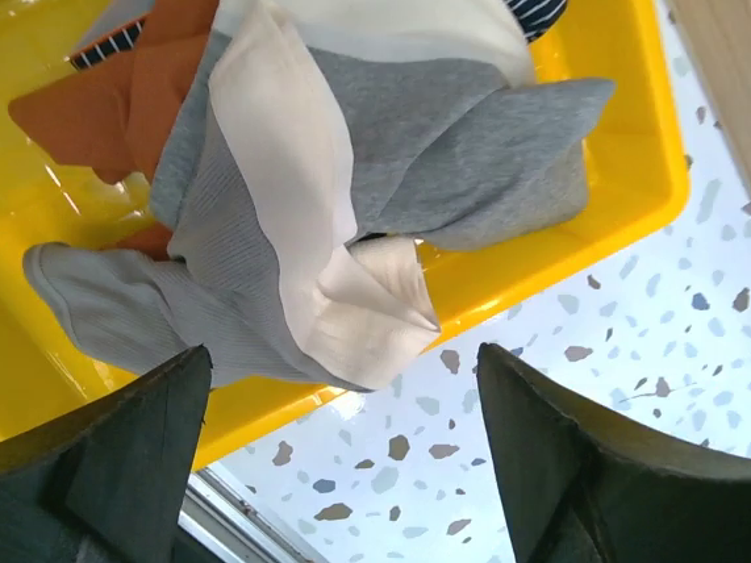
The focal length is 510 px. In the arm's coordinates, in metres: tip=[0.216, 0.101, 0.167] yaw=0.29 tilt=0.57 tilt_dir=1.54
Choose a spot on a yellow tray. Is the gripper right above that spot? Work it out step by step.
Yellow tray: pixel (19, 3)
Where the gripper would land: (317, 273)
Error right in the image ≈ -0.125 m
Error up in the image ≈ 0.112 m
Image right, in the arm's axes = (cos(yaw), sin(yaw)) = (cos(0.29), sin(0.29)) = (0.958, 0.286)
Image up, in the arm's axes = (-sin(yaw), cos(yaw)) = (-0.286, 0.958)
Move = error right * image right + error up * image up = -0.125 * (0.958, 0.286) + 0.112 * (-0.286, 0.958) = (-0.152, 0.072) m
Target = tip + move = (0.216, 0.101) + (-0.152, 0.072) = (0.064, 0.173) m
Length of the move = sqrt((-0.152)^2 + 0.072^2) = 0.168 m
Lined up (within 0.02 m)? 0.168 >= 0.02, so no
